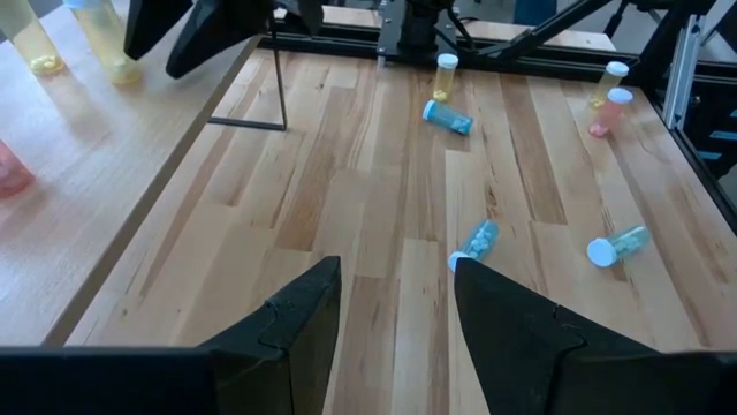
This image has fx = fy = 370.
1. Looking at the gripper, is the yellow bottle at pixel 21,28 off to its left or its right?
left
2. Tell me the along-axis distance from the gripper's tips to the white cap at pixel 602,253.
0.227 metres
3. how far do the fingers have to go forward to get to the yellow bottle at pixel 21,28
0.196 metres
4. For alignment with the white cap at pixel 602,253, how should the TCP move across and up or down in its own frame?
right by 0.213 metres and down by 0.106 metres
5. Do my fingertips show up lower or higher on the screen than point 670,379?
higher
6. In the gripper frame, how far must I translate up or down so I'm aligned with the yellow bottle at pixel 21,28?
up by 0.087 metres
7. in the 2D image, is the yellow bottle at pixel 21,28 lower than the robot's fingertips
no
